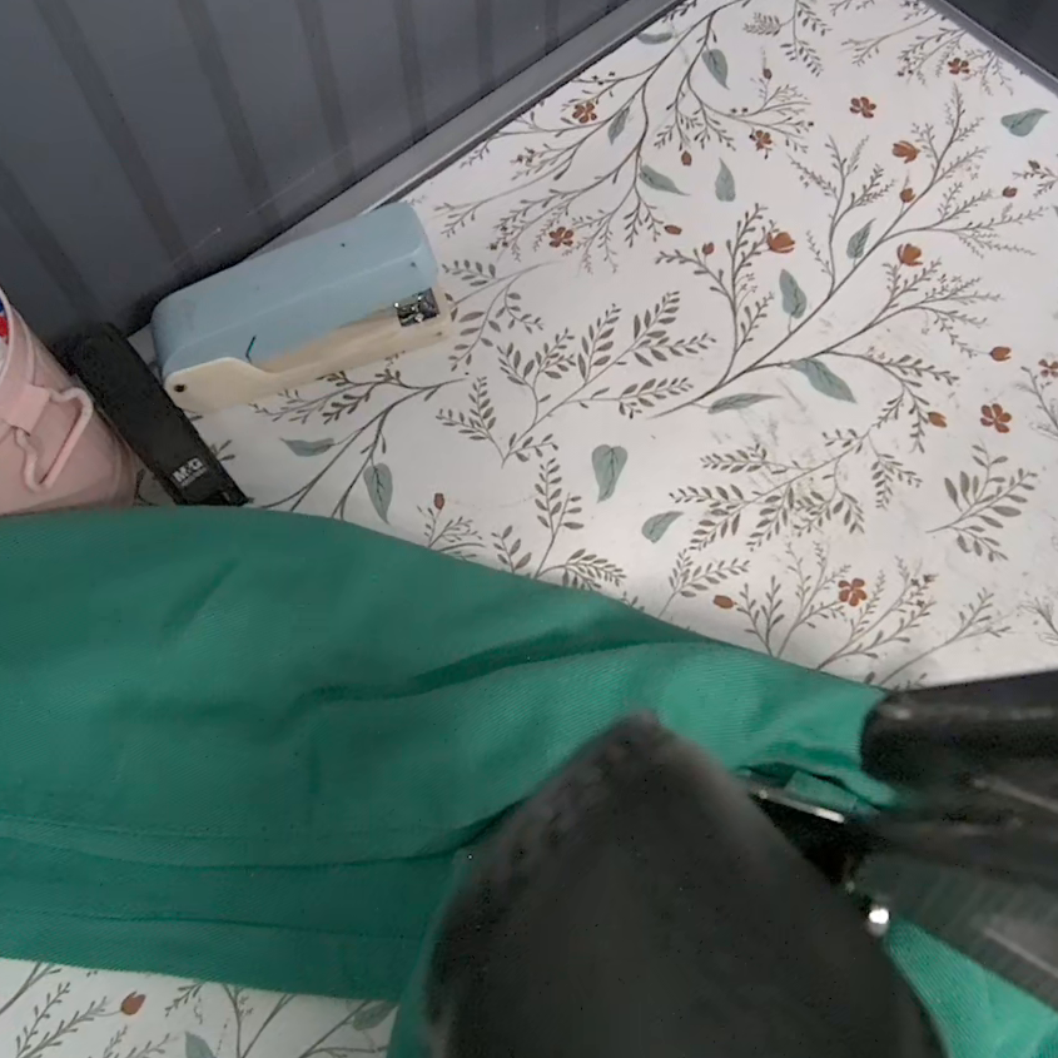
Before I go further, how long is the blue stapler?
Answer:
14.3 cm
